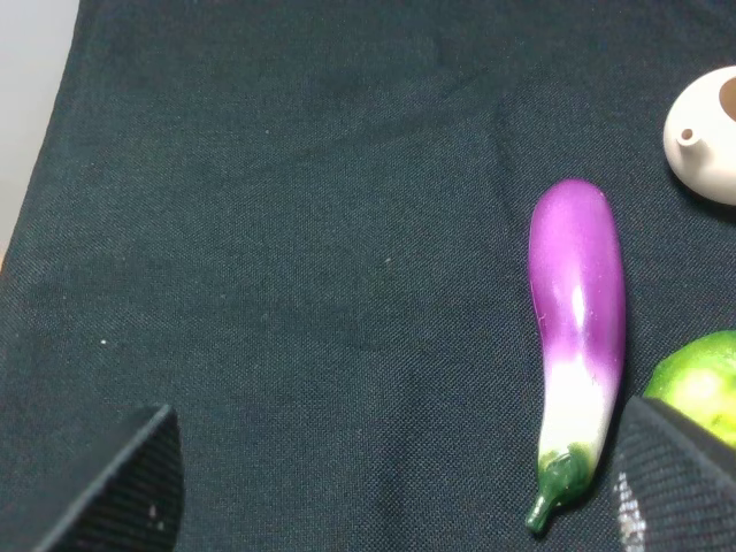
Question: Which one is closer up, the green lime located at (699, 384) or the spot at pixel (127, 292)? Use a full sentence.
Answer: The green lime located at (699, 384) and the spot at pixel (127, 292) differ in depth, and the closer of them is the green lime located at (699, 384).

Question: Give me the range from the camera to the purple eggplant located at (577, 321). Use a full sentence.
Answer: The range from the camera to the purple eggplant located at (577, 321) is 35.7 cm.

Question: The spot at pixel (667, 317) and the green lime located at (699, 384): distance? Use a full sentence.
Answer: The distance of the spot at pixel (667, 317) from the green lime located at (699, 384) is about 8.0 cm.

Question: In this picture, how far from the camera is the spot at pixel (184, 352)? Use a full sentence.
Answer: From where the picture was taken, the spot at pixel (184, 352) is about 39.3 cm away.

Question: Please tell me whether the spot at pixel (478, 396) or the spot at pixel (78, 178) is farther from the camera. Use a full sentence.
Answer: Between the spot at pixel (478, 396) and the spot at pixel (78, 178), the greater distance from the camera belongs to the spot at pixel (78, 178).

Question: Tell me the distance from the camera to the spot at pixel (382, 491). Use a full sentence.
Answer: The spot at pixel (382, 491) has a depth from the camera of 35.0 cm.

